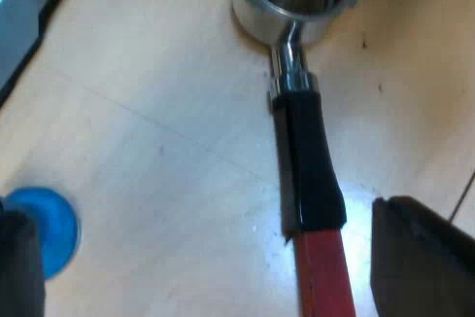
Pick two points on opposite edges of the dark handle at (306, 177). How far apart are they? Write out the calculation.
Physical span ≈ 7.0 cm
Edges: (293, 93), (315, 229)
Span in the image = √((315 - 293)² + (229 - 93)²) = 138 px
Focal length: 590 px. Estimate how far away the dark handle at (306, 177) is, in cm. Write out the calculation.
Depth = focal length · physical span / span in the image = 590 · 7.0 / 138 = 29.9 cm
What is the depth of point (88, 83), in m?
0.350
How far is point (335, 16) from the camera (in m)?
0.309
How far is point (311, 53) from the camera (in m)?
0.337
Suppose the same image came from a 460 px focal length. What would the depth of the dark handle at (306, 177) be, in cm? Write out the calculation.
Depth = focal length · physical span / span in the image = 460 · 7.0 / 138 = 23.3 cm
